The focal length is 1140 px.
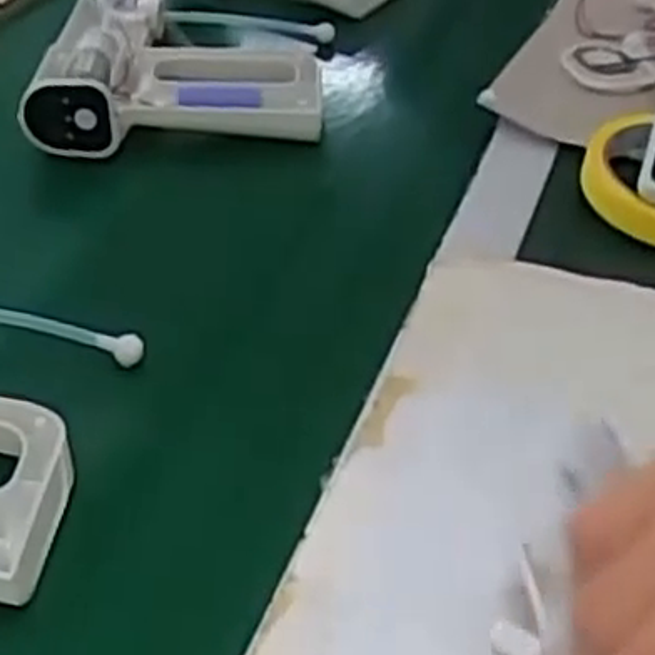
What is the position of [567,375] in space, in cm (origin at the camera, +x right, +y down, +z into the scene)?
(9.9, 1.9, 49.1)

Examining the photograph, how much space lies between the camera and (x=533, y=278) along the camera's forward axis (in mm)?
535

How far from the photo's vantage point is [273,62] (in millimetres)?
739

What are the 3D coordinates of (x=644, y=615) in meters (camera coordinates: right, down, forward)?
(0.069, 0.063, 0.266)

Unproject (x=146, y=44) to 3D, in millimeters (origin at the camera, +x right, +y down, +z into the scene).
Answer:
(-125, -196, 768)

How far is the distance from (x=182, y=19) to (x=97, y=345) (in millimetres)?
347

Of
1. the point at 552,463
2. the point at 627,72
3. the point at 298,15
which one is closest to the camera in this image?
the point at 552,463

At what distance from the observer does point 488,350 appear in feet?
1.649

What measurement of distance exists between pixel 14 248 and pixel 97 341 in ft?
0.704

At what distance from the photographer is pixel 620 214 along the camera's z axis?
0.551 metres

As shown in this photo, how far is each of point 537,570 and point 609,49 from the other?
1.381 feet

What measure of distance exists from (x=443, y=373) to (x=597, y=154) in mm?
160

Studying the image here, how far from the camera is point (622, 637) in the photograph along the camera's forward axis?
268 mm

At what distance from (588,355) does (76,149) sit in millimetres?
342

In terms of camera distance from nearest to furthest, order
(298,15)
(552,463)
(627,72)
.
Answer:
(552,463) → (627,72) → (298,15)

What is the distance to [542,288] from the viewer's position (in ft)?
1.738

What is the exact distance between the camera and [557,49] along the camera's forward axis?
2.300 feet

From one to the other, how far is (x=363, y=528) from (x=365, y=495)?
0.052 feet

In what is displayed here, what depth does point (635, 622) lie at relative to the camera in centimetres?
26.8

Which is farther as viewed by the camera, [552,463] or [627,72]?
[627,72]

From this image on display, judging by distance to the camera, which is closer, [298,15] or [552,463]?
[552,463]

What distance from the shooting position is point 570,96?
0.660 metres
